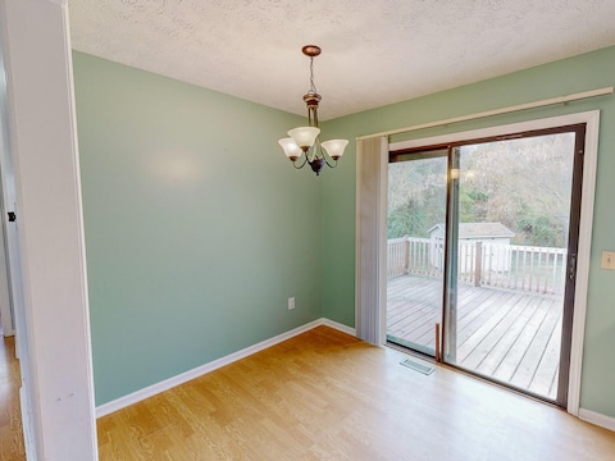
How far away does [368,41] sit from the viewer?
1.81 meters

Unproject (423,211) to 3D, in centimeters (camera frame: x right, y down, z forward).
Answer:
(112, -18, 284)

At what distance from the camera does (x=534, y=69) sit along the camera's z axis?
6.48ft

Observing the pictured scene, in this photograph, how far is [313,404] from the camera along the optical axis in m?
2.28

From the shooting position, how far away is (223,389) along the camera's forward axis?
2538 mm

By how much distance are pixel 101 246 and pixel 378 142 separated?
2.38m

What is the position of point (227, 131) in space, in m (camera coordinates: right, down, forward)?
(-0.68, -0.87, 2.80)

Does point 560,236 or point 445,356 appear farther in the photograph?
point 445,356

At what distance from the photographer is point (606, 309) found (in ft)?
5.77

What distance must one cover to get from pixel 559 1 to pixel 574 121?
0.80m

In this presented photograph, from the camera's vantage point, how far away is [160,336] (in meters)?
2.57

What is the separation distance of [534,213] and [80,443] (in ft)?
9.17

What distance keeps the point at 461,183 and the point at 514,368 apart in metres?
1.60

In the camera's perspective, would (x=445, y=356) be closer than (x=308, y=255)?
Yes

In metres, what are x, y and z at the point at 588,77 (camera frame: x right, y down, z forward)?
(1.78, -0.97, 1.76)

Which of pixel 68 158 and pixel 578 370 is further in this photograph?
pixel 578 370

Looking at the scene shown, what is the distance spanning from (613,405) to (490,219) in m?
1.43

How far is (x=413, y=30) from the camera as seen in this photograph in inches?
65.7

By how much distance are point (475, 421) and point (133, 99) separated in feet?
10.6

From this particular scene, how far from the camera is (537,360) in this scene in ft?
7.78

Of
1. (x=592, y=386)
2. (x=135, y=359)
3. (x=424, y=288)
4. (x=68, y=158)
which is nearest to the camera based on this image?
(x=68, y=158)

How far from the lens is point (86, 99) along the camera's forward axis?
2.17 m

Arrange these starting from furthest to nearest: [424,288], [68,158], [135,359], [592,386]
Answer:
[424,288] → [135,359] → [592,386] → [68,158]
